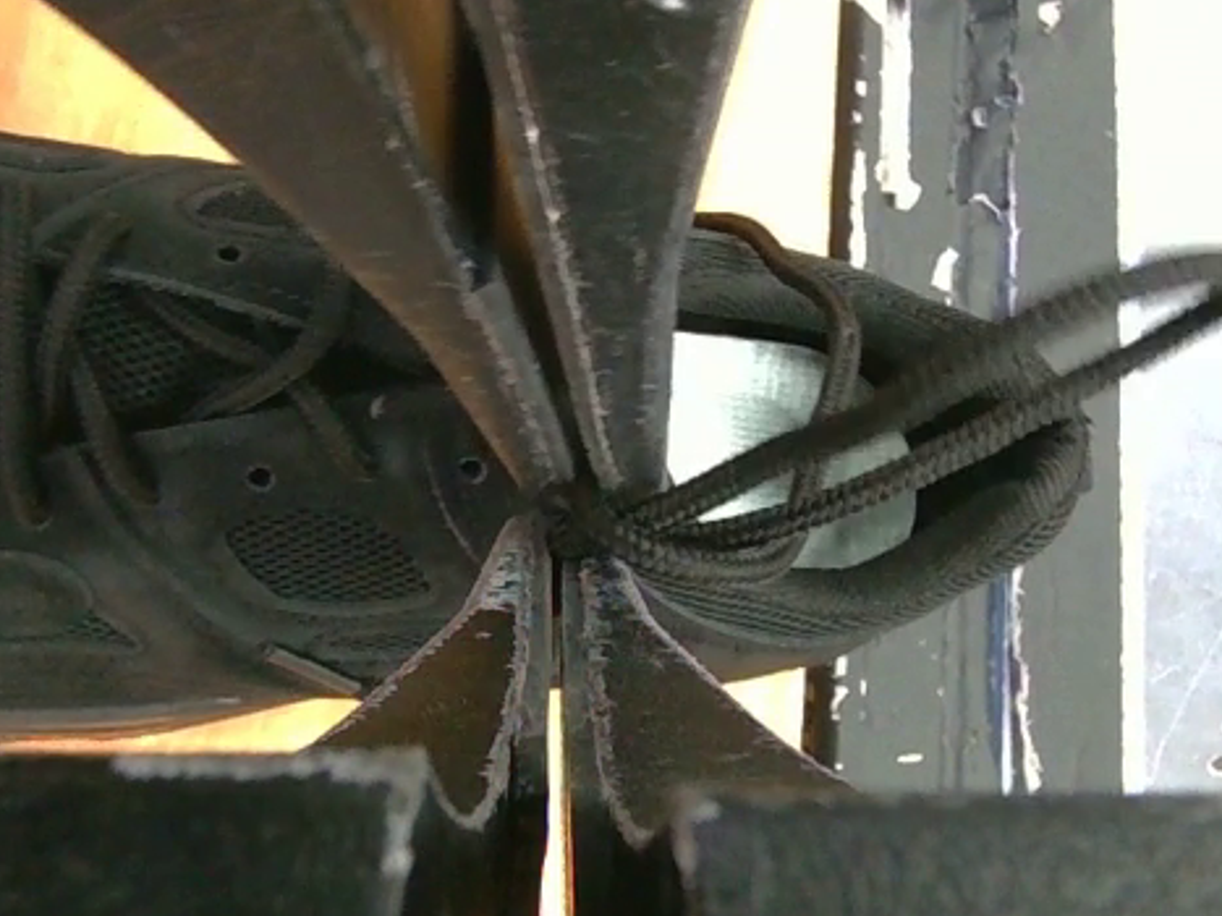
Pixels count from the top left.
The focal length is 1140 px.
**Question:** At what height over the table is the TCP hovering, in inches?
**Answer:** The drop is 4.3 in.

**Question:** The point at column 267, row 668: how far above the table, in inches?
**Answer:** Its height is 2.3 in.

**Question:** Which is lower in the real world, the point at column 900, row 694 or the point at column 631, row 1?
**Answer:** It's the point at column 900, row 694.

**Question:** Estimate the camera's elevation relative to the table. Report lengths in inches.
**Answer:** It's 9.6 in up.

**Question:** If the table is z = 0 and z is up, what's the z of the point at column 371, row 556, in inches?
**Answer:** It's 3.1 in up.

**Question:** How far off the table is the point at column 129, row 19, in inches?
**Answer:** It's 6.7 in up.

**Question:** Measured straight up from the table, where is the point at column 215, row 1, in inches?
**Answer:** Its height is 6.8 in.

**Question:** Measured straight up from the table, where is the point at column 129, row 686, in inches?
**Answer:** Its height is 1.9 in.

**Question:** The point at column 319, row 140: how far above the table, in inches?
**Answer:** It's 6.5 in up.

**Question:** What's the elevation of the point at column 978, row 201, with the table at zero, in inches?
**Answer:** Its height is 0.0 in.

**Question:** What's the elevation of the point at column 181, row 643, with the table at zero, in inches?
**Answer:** Its height is 2.4 in.

